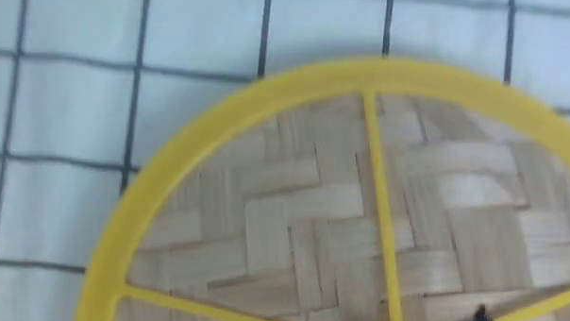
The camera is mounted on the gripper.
- What is the distance between the camera and the spot at (259, 277)? No need to be exact. Tell me briefly.
- The spot at (259, 277) sits about 30 centimetres away.
- What depth would a depth sensor at the camera report for the spot at (264, 29)? No need to be exact. Tell me briefly.
- Around 36 centimetres.
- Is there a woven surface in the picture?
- Yes, there is a pale woven surface inside the yellow ring.
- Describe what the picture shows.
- A round yellow rim with thin yellow spokes surrounds a pale woven surface, resting on a white cloth with a grid of dark lines.
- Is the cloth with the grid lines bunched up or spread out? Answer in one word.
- Spread
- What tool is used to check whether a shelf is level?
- A spirit level
